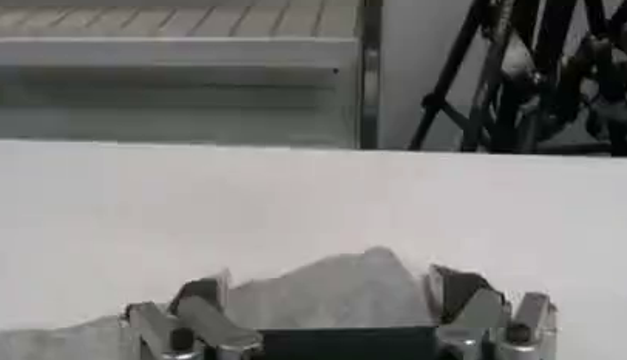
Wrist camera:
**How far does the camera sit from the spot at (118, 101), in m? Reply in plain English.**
The distance from the camera to the spot at (118, 101) is 1.130 m.

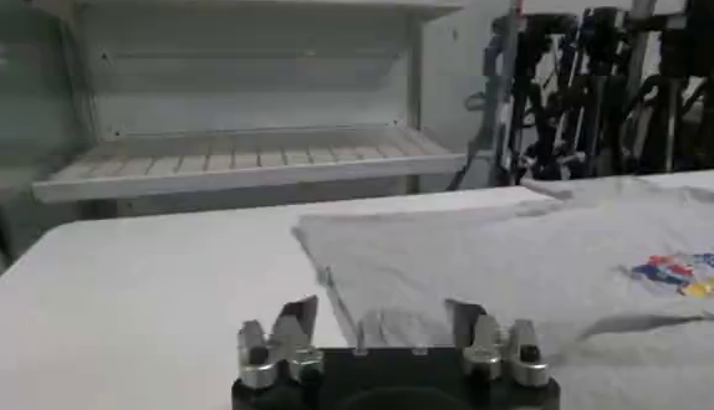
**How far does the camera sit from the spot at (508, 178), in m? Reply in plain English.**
The distance from the camera to the spot at (508, 178) is 1.156 m.

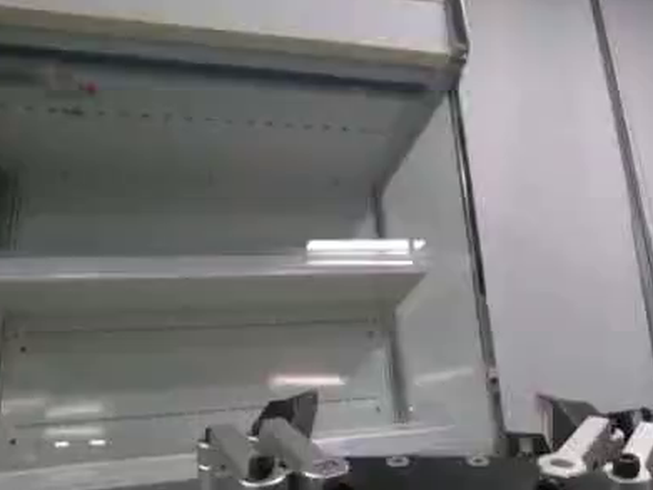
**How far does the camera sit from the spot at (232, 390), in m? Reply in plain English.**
The distance from the camera to the spot at (232, 390) is 1.316 m.

